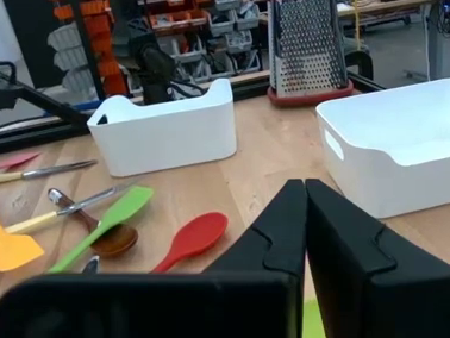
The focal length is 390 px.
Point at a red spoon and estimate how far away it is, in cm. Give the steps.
Location: (199, 233)
Edges: (163, 259), (226, 217)
Size in the image = √((226 − 163)² + (259 − 217)²) = 76 px
Physical size ≈ 7.2 cm
Distance = focal length × physical size / size in the image = 390 × 7.2 / 76 = 36.9 cm
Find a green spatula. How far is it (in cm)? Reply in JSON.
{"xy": [131, 202], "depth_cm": 42.8}
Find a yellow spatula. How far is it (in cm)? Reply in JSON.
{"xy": [17, 249], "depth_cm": 36.6}
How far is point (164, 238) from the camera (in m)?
0.390
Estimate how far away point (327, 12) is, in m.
0.640
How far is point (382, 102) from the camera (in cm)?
46.1
